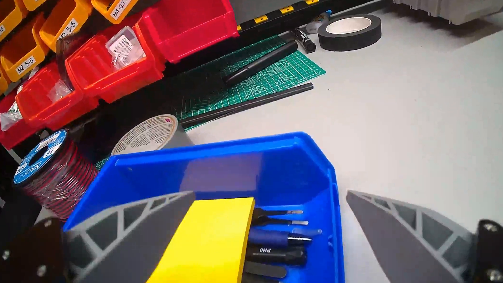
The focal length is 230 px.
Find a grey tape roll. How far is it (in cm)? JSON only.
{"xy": [357, 31], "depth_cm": 36.3}
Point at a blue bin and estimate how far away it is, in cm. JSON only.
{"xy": [283, 171], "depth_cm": 16.4}
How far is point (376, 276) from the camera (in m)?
0.14
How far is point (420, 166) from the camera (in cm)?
18.5
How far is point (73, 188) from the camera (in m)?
0.24
